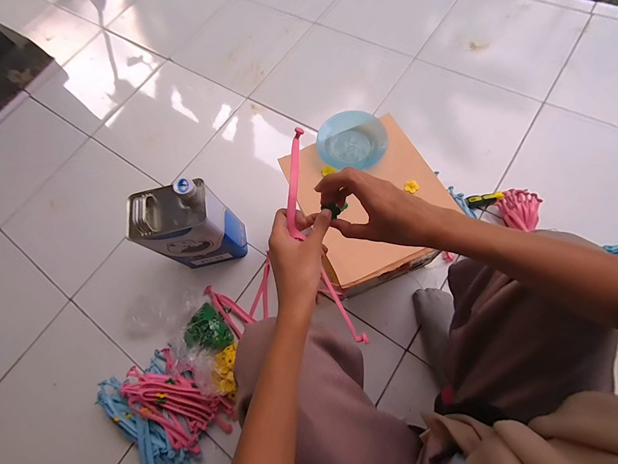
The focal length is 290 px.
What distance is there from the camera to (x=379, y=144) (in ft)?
1.738

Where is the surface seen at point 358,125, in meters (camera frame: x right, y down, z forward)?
(0.094, -0.201, 0.544)

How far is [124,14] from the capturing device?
121.8 cm

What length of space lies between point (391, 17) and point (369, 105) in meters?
0.512

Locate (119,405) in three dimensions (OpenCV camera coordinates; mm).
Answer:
(-398, 363, 602)

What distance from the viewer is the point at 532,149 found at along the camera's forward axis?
0.885 m

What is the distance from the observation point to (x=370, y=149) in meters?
0.528

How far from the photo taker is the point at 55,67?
1.145 metres

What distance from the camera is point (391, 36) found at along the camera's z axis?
1095 mm

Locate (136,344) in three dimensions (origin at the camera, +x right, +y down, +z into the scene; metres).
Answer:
(-0.433, 0.282, 0.719)

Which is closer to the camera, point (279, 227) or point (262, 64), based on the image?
point (279, 227)

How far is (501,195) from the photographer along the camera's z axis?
27.11 inches

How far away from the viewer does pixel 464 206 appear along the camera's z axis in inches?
27.29

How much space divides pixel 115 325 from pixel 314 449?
68.4 cm

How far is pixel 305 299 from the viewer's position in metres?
0.273

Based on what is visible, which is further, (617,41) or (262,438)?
(617,41)

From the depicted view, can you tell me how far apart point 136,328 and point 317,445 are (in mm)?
605

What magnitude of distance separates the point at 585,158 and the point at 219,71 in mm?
1166

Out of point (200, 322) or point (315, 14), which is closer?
point (200, 322)

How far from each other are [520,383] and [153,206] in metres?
0.666

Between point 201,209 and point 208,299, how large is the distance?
0.896ft

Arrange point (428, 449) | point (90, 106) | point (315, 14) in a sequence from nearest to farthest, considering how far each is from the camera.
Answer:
point (428, 449) < point (315, 14) < point (90, 106)

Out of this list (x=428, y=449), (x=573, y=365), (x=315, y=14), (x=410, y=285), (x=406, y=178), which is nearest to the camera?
(x=573, y=365)
